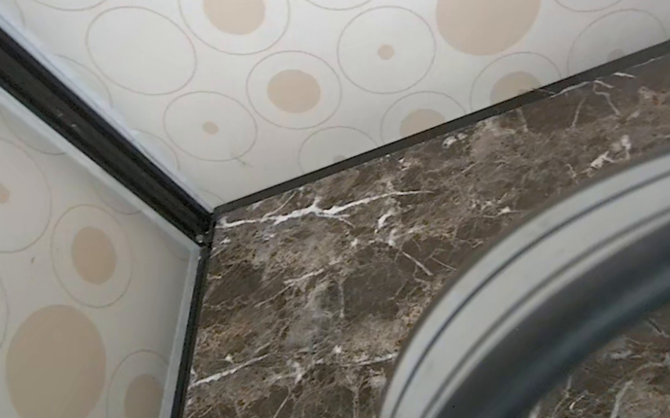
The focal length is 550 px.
From where this photo was taken, how far away is the surface at (4, 67), in inches? Format: JSON
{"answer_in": 21.3}
Let me know the depth of the surface at (183, 348). In inches, please. Format: JSON
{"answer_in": 26.8}
So how far away from us is the surface at (292, 56) in this picture, in inches? Format: JSON
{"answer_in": 22.4}
